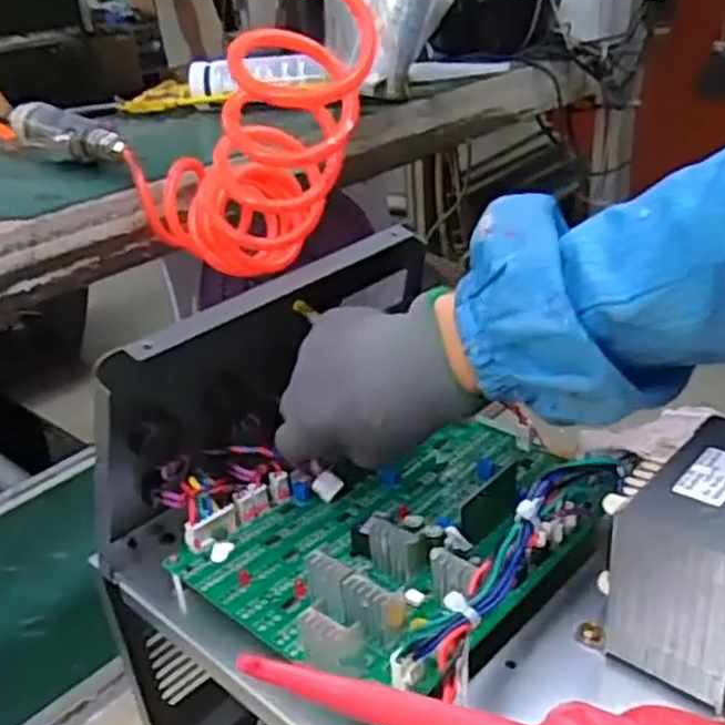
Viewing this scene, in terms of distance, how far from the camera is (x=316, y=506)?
1.480 feet

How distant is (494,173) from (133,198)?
45.32 inches

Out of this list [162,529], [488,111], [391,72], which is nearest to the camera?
[162,529]

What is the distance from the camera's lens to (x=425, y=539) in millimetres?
387

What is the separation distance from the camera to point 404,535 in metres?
0.381

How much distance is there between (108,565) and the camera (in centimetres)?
44.2

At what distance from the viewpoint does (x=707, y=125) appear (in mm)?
985

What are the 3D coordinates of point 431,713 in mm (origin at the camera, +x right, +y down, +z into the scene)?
(14, 73, 162)

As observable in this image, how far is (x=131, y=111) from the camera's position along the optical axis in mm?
852

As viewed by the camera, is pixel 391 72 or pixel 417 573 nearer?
pixel 417 573

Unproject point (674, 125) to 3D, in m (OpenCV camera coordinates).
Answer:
(0.380, -0.287, 0.980)

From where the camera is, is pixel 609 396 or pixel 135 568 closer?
pixel 609 396

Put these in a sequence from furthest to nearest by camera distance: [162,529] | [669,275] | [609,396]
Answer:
1. [162,529]
2. [609,396]
3. [669,275]

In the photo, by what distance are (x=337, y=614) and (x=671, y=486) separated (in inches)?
6.32

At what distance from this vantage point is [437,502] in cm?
44.1

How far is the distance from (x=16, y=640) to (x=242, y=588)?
46.3cm

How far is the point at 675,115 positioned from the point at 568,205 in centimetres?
74.8

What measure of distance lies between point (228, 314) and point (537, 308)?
15.4 cm

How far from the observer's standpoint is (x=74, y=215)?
0.573m

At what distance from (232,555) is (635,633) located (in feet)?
0.664

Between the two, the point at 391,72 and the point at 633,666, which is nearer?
the point at 633,666

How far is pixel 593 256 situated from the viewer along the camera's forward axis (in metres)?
0.347

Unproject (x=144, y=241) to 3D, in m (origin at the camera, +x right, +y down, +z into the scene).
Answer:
(-0.167, -0.093, 0.612)
